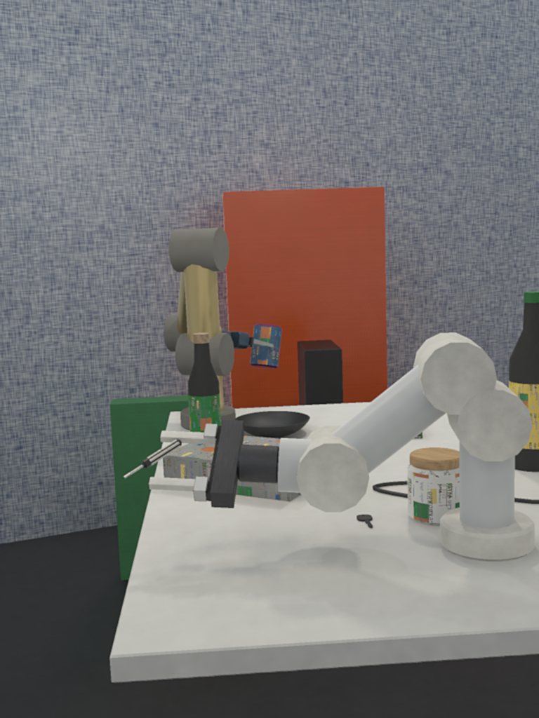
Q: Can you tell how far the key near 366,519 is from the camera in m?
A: Approximately 1.20 m.
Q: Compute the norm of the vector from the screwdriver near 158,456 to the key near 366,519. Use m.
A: Approximately 0.32 m.
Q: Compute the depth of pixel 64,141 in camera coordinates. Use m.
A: Approximately 3.61 m.
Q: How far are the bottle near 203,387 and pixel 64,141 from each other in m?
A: Approximately 2.39 m.
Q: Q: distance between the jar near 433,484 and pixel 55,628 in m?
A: Approximately 2.12 m.
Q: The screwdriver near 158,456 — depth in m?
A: Approximately 1.11 m.
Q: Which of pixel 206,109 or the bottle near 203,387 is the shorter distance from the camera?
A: The bottle near 203,387.
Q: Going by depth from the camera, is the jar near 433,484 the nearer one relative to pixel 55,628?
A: Yes.
